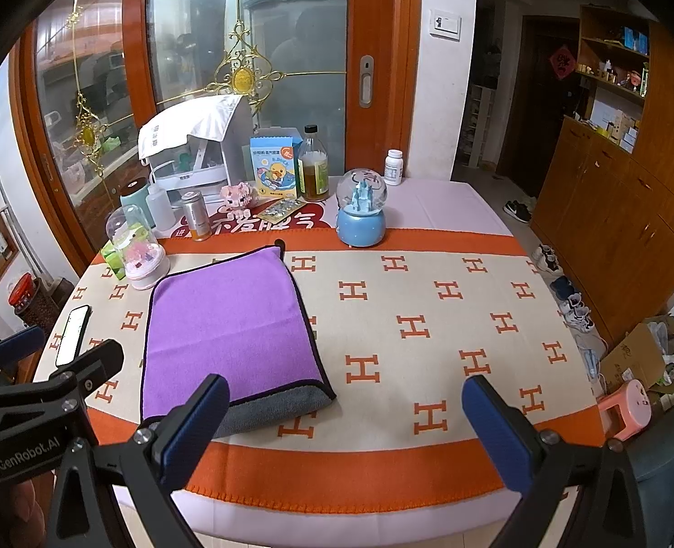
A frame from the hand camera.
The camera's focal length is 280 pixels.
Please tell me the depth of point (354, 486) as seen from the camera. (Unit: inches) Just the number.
10.1
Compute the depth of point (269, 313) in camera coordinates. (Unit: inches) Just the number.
17.4
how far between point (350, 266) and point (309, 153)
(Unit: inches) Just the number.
12.3
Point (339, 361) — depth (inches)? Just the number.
15.2
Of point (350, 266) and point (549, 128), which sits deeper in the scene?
point (549, 128)
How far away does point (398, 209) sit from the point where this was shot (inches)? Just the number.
26.9
